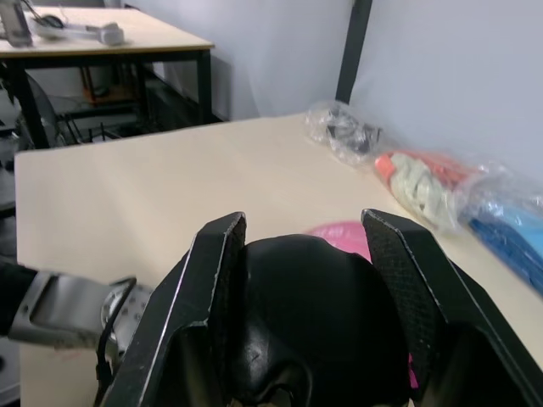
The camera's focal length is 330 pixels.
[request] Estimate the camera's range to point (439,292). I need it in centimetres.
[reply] approx. 6.0cm
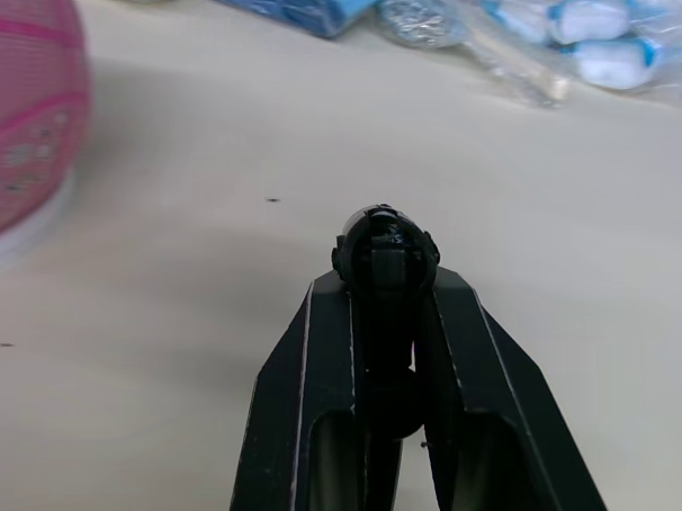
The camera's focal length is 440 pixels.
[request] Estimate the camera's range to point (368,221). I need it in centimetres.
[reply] approx. 8.1cm
